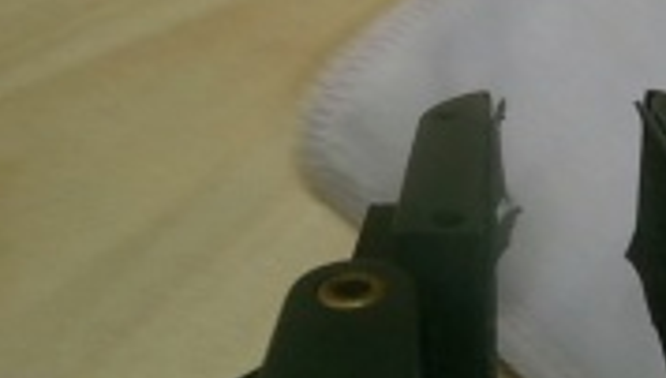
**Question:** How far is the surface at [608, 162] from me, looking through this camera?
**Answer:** approx. 5.7 inches

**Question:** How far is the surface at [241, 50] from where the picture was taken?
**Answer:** approx. 5.9 inches

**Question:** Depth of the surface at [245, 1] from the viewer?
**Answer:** approx. 6.0 inches

